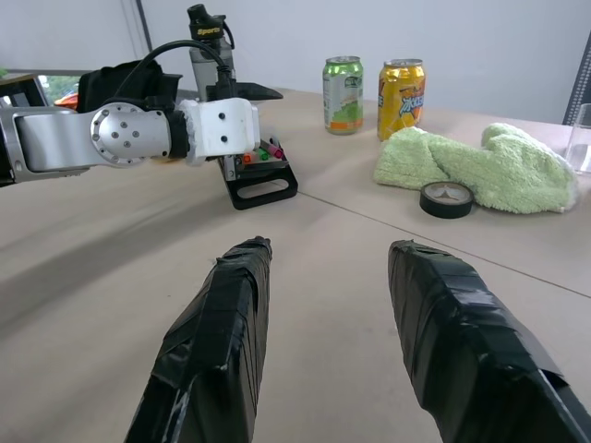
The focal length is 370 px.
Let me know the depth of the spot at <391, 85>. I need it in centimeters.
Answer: about 48.3 centimeters
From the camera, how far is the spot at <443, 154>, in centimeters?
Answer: about 39.2 centimeters
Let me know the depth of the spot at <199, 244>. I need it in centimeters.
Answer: about 35.7 centimeters
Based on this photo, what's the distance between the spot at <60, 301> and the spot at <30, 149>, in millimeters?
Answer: about 126 millimeters
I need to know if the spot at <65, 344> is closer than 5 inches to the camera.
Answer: nope
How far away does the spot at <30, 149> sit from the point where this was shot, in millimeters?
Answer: about 286 millimeters
